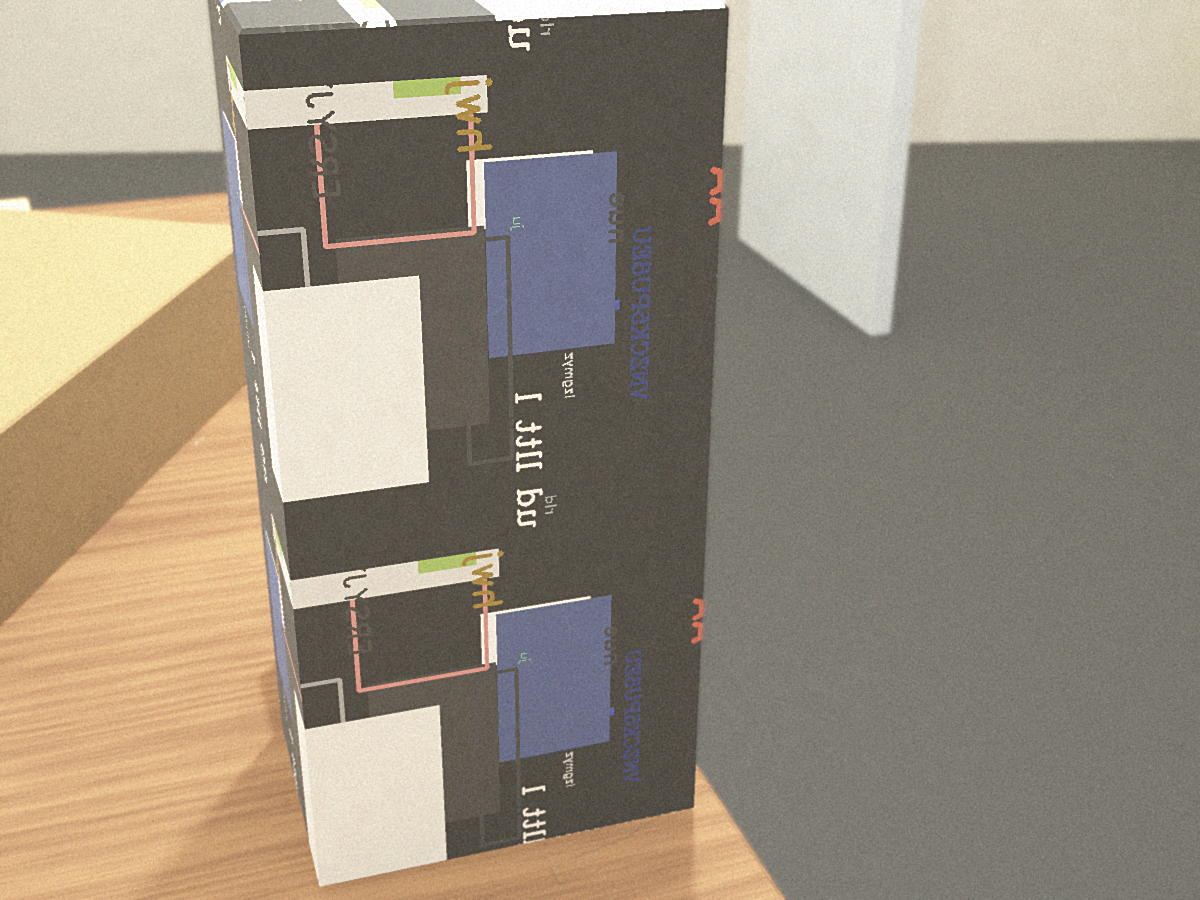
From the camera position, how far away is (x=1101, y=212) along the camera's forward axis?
9.547 feet

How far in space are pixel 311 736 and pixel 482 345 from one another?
0.286 ft

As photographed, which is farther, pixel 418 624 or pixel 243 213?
pixel 418 624

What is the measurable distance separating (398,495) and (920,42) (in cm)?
316.4

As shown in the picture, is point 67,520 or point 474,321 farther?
point 67,520

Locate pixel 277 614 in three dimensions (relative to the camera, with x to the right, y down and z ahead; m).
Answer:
(-0.070, 0.036, 0.335)

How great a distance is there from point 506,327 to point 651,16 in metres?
0.060

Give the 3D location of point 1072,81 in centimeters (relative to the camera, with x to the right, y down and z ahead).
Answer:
(101.2, -79.0, 330.9)

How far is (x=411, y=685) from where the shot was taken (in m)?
0.308

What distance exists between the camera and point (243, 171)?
0.881 feet

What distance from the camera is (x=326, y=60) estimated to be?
0.250 metres

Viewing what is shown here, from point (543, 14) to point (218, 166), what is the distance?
9.912 ft

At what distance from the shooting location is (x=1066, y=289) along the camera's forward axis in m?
2.539

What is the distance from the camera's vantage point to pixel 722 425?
2.065 m

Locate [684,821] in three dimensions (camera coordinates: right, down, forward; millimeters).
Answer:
(19, 82, 343)

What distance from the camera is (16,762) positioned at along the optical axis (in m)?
0.359

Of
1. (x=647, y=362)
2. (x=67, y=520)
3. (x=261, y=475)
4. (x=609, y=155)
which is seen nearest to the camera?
(x=609, y=155)

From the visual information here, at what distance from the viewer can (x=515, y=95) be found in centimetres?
26.2

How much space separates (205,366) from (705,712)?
103.9cm

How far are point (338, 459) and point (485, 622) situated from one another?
0.048 m

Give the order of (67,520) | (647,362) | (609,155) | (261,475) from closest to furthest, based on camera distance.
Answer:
(609,155), (647,362), (261,475), (67,520)

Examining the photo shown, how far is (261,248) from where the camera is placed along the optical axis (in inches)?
10.23
